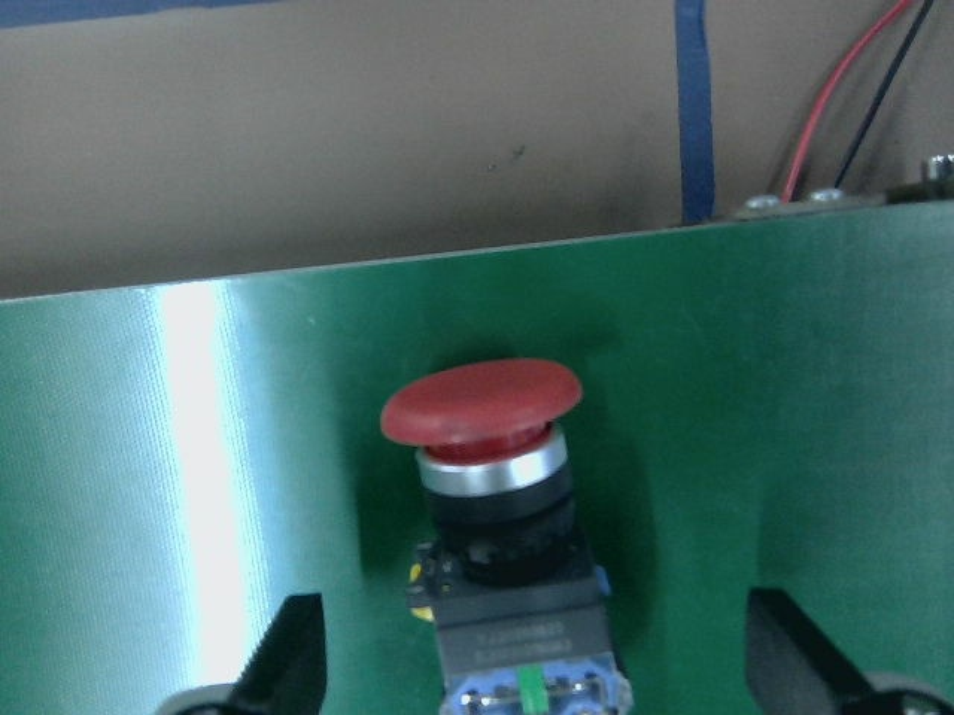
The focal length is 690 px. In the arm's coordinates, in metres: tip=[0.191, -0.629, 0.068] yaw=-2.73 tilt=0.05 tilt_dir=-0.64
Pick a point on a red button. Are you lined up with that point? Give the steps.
Red button: at (482, 410)
Spot straight below the gripper: (532, 611)
Offset right in the image ≈ -0.010 m
Offset up in the image ≈ 0.050 m
Image right, in the arm's axes = (cos(yaw), sin(yaw)) = (cos(-2.73), sin(-2.73)) = (-0.916, -0.400)
Image up, in the arm's axes = (-sin(yaw), cos(yaw)) = (0.400, -0.916)
Move = offset right * image right + offset up * image up = -0.010 * (-0.916, -0.400) + 0.050 * (0.400, -0.916) = (0.029, -0.042) m
Goal = tip + move = (0.191, -0.629) + (0.029, -0.042) = (0.220, -0.671) m
Length of the move = sqrt(0.029^2 + (-0.042)^2) = 0.051 m
Lined up (within 0.02 m)? 0.051 >= 0.02, so no
